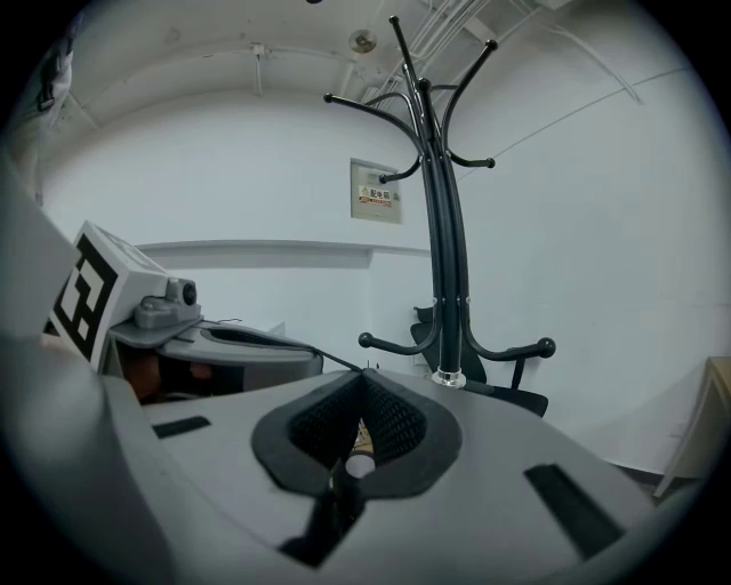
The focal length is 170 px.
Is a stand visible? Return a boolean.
True

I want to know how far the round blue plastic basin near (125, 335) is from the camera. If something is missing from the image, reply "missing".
missing

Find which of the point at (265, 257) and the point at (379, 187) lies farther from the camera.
The point at (379, 187).

